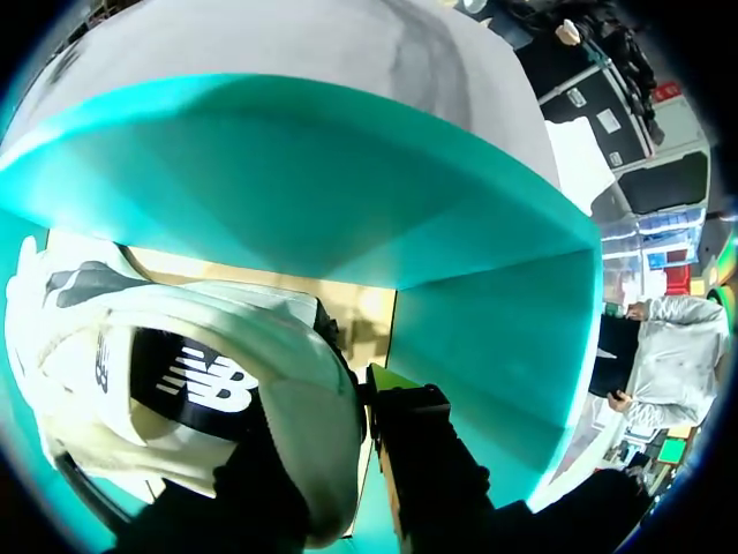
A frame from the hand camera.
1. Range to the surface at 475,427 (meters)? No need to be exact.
Roughly 0.07 meters.
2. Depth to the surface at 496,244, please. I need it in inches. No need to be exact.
I'd estimate 2 inches.
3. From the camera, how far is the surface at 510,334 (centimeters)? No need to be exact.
That's 7 centimeters.
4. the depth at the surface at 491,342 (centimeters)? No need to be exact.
Roughly 8 centimeters from the viewpoint.
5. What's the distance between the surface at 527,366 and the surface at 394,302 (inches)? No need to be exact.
Just about 4 inches.
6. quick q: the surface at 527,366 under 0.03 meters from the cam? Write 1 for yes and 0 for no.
0
